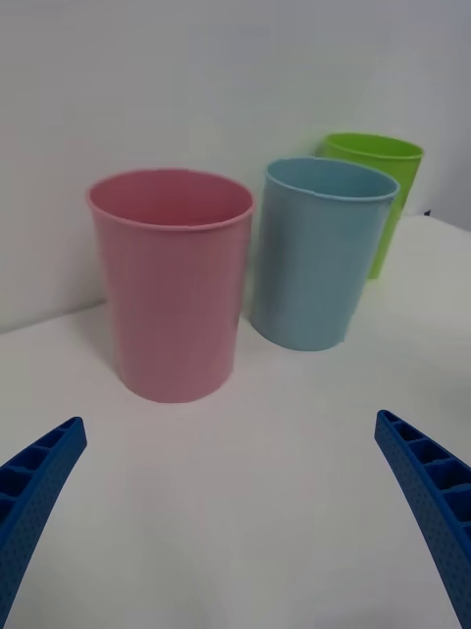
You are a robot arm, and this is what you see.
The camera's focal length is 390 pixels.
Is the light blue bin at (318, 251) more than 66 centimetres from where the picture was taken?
no

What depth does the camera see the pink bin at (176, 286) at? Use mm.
It's roughly 356 millimetres from the lens.

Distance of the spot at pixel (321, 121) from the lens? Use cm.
That's 65.1 centimetres.

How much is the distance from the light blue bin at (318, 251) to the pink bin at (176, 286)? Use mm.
roughly 190 millimetres

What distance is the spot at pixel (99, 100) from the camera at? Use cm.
Approximately 44.9 centimetres.

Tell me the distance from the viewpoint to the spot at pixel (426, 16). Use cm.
Estimated at 65.2 centimetres.

